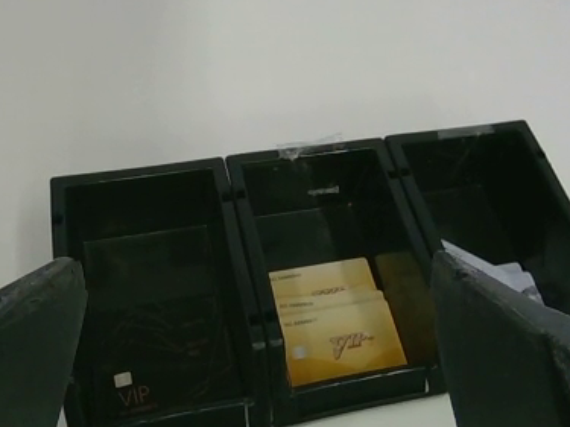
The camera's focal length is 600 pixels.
Question: In three-dimensional space, how far apart are the point at (277,240) and the black three-compartment tray at pixel (240,286)?
Answer: 10.9 cm

Question: Pick the nearer of the point at (55,143) and the black three-compartment tray at pixel (240,286).
Answer: The black three-compartment tray at pixel (240,286)

Question: closest to cam between the point at (277,240) and the point at (186,75)?
Answer: The point at (277,240)

